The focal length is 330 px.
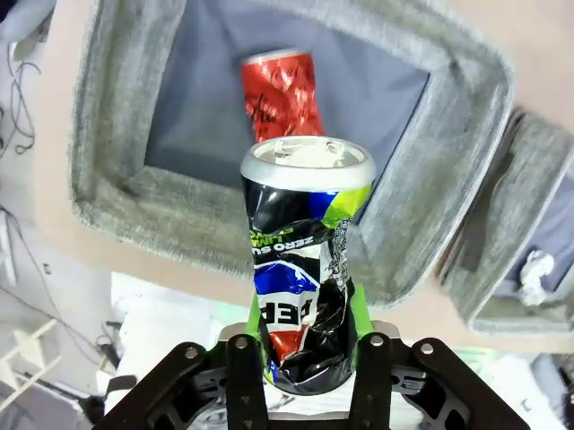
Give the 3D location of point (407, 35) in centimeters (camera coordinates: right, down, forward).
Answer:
(9.2, -14.5, 21.6)

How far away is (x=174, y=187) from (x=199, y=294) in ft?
0.423

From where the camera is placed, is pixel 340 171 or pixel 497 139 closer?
pixel 340 171

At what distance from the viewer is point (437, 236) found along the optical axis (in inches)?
9.26

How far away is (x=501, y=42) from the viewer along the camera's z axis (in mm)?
227

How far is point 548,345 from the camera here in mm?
446

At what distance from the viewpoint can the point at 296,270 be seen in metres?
0.110

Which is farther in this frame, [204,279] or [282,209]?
[204,279]

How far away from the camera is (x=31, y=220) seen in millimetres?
1254

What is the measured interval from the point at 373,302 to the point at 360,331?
0.500 feet

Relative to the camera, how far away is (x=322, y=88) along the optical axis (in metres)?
0.247

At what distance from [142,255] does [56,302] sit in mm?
1671

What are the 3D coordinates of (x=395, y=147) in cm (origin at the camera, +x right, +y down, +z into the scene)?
(9.2, -6.4, 27.0)

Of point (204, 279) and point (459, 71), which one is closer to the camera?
point (459, 71)

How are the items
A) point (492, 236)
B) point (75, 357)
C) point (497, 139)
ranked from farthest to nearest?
1. point (75, 357)
2. point (492, 236)
3. point (497, 139)

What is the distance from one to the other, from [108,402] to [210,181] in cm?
30.8

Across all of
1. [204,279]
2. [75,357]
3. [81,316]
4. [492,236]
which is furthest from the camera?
[75,357]

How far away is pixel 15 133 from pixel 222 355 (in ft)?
5.348

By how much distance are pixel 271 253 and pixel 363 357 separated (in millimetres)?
46

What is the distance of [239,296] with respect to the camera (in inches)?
13.68

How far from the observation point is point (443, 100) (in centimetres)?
24.3

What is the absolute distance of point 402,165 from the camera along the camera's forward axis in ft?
0.904

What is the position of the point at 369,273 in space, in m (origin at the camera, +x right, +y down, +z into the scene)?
(0.072, 0.049, 0.288)
